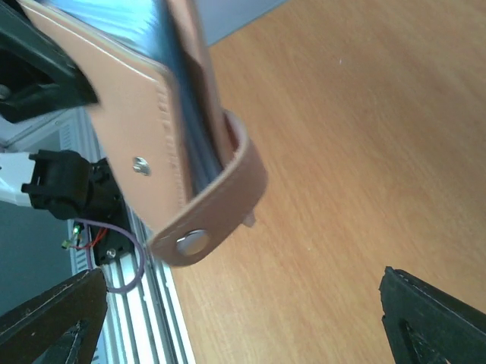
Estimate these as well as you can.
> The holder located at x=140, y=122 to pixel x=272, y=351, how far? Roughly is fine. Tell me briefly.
Around 36 cm.
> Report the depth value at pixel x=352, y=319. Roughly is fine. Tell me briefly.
Roughly 35 cm from the viewpoint.
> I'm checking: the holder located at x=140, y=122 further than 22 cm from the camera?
No.
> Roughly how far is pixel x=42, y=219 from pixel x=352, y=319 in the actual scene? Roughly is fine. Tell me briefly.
Roughly 57 cm in a straight line.
